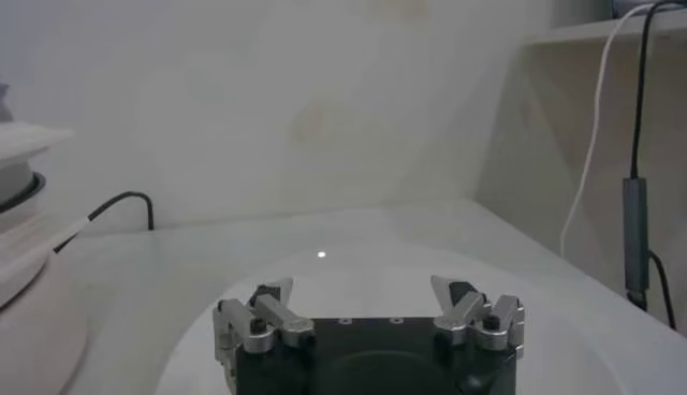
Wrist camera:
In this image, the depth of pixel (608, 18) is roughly 23.0 in.
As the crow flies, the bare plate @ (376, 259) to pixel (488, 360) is 10.6 in.
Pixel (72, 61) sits 18.6 in from the camera.
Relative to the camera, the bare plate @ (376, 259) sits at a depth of 15.9 in.
